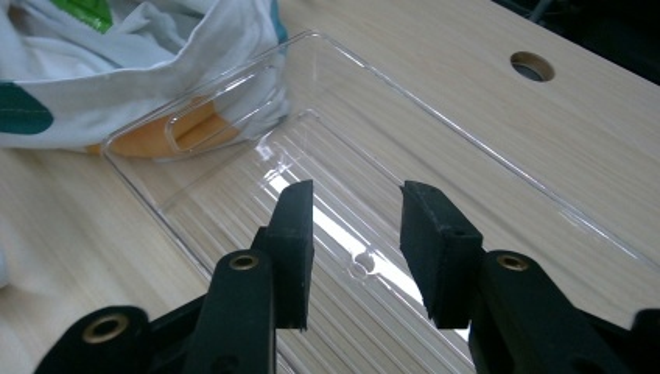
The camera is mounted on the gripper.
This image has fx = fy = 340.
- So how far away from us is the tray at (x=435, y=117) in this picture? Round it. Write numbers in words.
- Thirty-one centimetres.
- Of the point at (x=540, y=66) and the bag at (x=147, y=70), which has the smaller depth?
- The bag at (x=147, y=70).
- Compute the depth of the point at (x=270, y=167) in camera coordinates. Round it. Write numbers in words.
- Twenty-six centimetres.
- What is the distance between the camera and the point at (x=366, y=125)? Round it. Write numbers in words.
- Thirty centimetres.
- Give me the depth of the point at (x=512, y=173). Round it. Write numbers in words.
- Twenty-nine centimetres.
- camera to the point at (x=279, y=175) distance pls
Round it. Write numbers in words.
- Twenty-six centimetres.
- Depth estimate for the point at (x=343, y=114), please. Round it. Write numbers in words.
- Thirty centimetres.
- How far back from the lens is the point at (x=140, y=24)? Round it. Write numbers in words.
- Thirty centimetres.
